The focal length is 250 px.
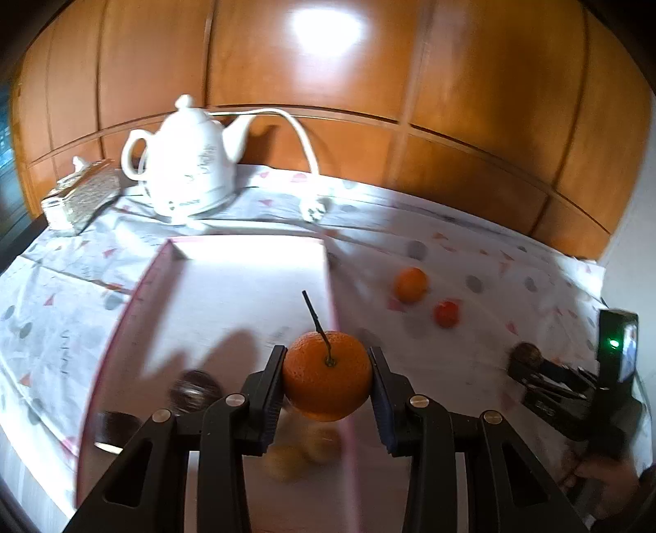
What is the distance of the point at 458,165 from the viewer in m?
0.40

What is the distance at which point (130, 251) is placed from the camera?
275 mm

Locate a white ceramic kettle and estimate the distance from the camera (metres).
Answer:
[185, 164], 0.284 metres

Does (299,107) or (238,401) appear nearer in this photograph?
(238,401)

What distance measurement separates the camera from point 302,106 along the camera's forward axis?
0.37 metres

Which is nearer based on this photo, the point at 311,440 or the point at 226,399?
the point at 226,399

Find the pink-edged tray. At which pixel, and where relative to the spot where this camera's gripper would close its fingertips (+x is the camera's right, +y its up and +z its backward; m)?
(246, 270), offset (-0.087, 0.051, -0.138)

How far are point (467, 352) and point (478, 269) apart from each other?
16.8 centimetres

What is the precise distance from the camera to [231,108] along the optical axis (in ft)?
1.22

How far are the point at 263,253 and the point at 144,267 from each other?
15.8cm

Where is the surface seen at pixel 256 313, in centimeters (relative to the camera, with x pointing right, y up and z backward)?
(-6.5, -2.6, -22.9)

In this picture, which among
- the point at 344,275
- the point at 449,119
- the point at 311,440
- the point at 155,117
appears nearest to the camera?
the point at 311,440

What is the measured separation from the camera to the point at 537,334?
0.27 metres

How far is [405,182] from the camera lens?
1.461 feet

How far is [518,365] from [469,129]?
1.333ft

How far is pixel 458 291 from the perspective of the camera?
1.001 feet

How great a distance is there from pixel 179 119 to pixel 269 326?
0.33 meters

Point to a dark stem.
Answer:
(316, 322)

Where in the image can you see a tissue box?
(79, 197)

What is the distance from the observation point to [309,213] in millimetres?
365

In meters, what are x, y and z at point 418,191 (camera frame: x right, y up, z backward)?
(0.183, 0.187, -0.451)
